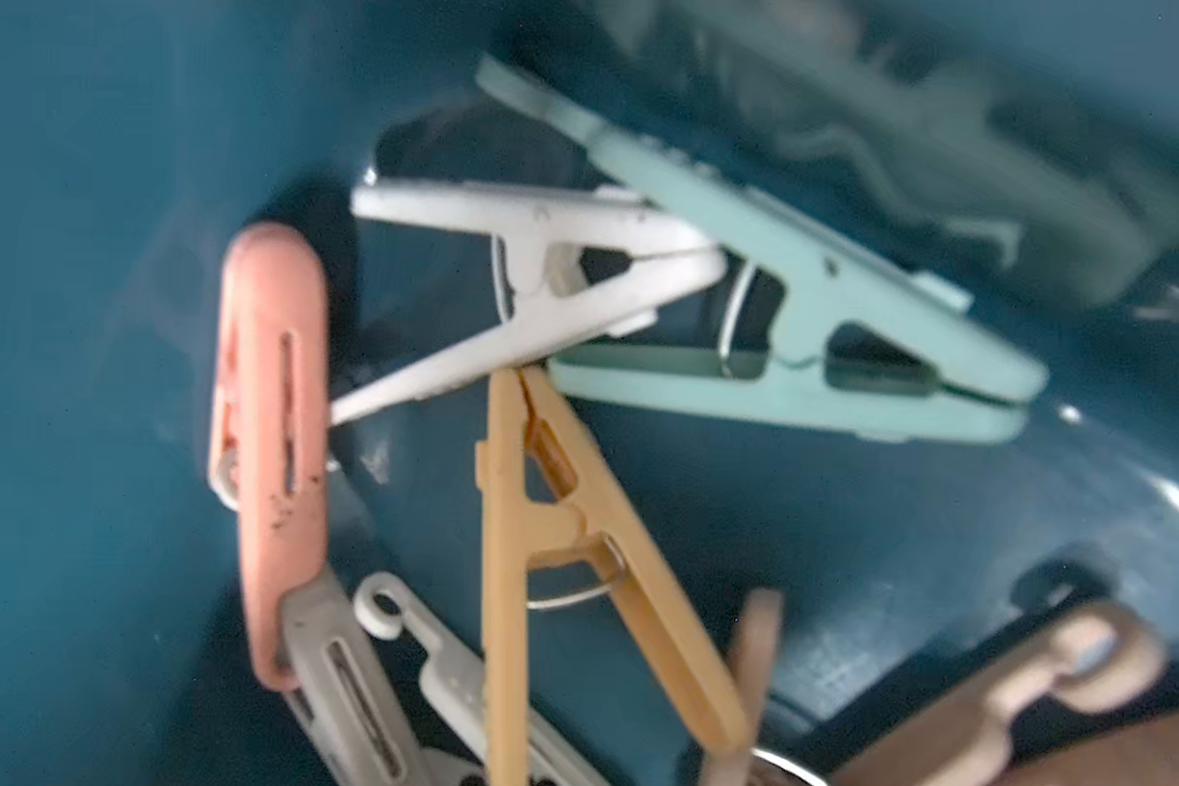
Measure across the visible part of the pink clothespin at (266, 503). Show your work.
Physical span ≈ 7.7 cm
Edge pixels: (264, 686), (271, 223)
Span in pixels = √((271 − 264)² + (686 − 223)²) = 463 px
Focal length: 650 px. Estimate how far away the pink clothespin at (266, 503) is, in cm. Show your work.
Distance = focal length × physical span ÷ span in pixels = 650 × 7.7 ÷ 463 = 10.8 cm
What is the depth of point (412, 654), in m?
0.133
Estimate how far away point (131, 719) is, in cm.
12.7
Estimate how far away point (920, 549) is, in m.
0.089
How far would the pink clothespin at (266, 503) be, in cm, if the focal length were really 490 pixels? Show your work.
Distance = focal length × physical span ÷ span in pixels = 490 × 7.7 ÷ 463 = 8.1 cm
